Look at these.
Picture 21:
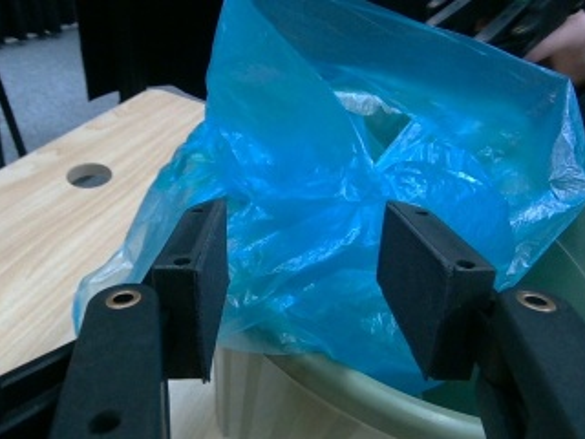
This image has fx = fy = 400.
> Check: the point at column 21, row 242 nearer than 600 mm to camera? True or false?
True
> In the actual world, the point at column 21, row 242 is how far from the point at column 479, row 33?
424 mm
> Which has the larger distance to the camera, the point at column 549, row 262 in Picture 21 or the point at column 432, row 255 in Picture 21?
The point at column 549, row 262 in Picture 21
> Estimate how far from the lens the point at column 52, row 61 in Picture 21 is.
2005 mm
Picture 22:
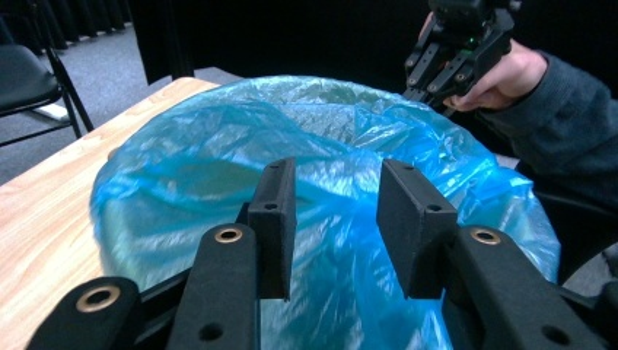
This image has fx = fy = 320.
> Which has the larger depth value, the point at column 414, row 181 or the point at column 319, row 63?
The point at column 319, row 63
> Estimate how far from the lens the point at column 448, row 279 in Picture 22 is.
73 mm
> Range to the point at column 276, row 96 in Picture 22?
224 mm
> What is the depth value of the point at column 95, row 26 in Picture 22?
2183 mm
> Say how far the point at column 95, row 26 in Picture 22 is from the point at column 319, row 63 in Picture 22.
1885 mm
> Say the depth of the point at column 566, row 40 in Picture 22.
781 mm
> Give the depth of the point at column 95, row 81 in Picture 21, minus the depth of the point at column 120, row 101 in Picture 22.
-226 mm
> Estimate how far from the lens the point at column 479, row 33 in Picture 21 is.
282 mm
